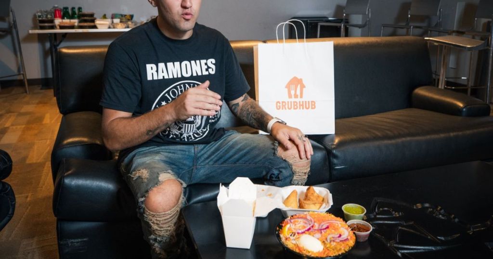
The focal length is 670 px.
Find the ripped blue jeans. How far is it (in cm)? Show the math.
Position in the image: (200, 172)
Opposite edges: (134, 194), (275, 148)
Size in pixels = √((275 - 134)² + (194 - 148)²) = 148 px
True size ≈ 51.0 cm
Depth = focal length · true size / size in pixels = 670 · 51.0 / 148 = 230.9 cm
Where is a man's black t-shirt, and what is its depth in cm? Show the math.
Position in the image: (169, 77)
Opposite edges: (104, 72), (247, 84)
Size in pixels = √((247 - 104)² + (84 - 72)²) = 144 px
True size ≈ 49.3 cm
Depth = focal length · true size / size in pixels = 670 · 49.3 / 144 = 229.4 cm
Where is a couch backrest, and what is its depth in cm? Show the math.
Position in the image: (355, 75)
Opposite edges: (59, 81), (429, 72)
Size in pixels = √((429 - 59)² + (81 - 72)²) = 370 px
True size ≈ 172.3 cm
Depth = focal length · true size / size in pixels = 670 · 172.3 / 370 = 312.0 cm
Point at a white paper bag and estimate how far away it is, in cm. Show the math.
Position in the image: (297, 84)
Opposite edges: (279, 24), (325, 134)
Size in pixels = √((325 - 279)² + (134 - 24)²) = 119 px
True size ≈ 48.1 cm
Depth = focal length · true size / size in pixels = 670 · 48.1 / 119 = 270.8 cm
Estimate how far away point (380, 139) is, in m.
2.650
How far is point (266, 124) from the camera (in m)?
2.375
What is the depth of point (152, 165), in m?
2.122
